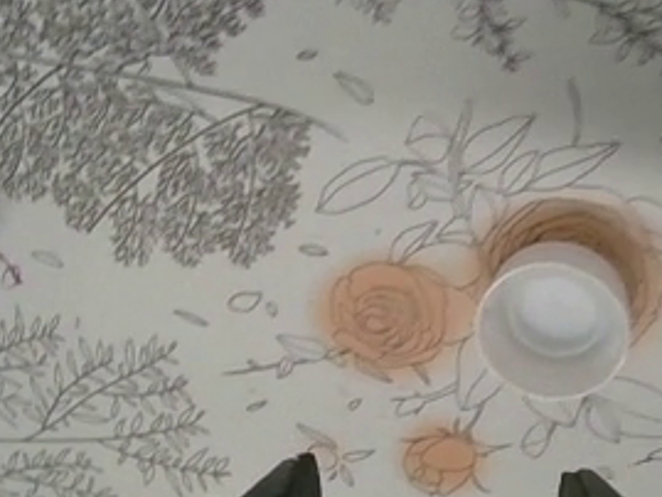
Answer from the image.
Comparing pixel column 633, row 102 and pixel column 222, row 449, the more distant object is pixel column 222, row 449.
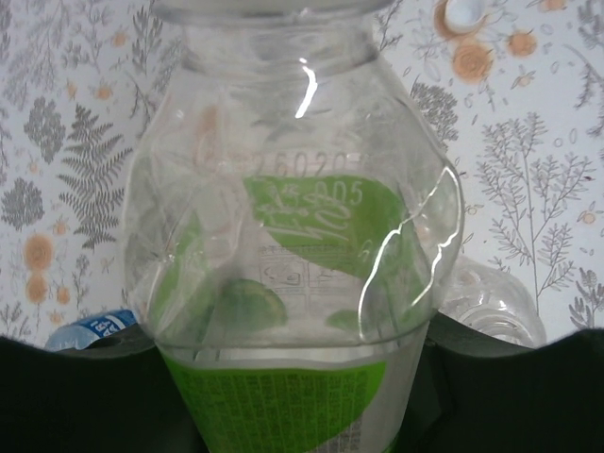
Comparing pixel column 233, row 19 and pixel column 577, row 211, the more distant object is pixel column 233, row 19.
